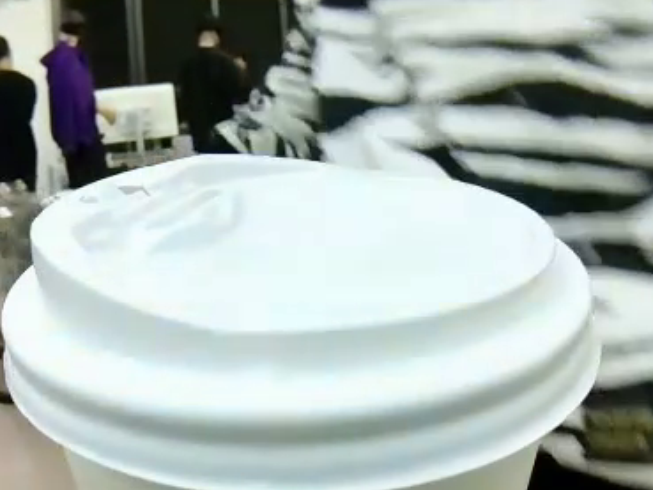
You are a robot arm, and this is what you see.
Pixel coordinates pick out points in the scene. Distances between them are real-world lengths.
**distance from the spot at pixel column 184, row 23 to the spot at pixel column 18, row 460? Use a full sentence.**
A straight line from the spot at pixel column 184, row 23 to the spot at pixel column 18, row 460 would be 6.69 metres long.

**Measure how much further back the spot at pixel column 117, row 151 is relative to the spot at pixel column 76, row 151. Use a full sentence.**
Taking the spot at pixel column 76, row 151 as the reference, the spot at pixel column 117, row 151 is farther away by 0.99 metres.

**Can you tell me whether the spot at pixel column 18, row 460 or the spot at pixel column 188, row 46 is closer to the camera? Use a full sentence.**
Of the spot at pixel column 188, row 46 and the spot at pixel column 18, row 460, the one nearer the lens is the spot at pixel column 18, row 460.

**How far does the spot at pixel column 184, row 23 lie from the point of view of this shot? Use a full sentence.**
The spot at pixel column 184, row 23 sits 6.48 metres from the camera.

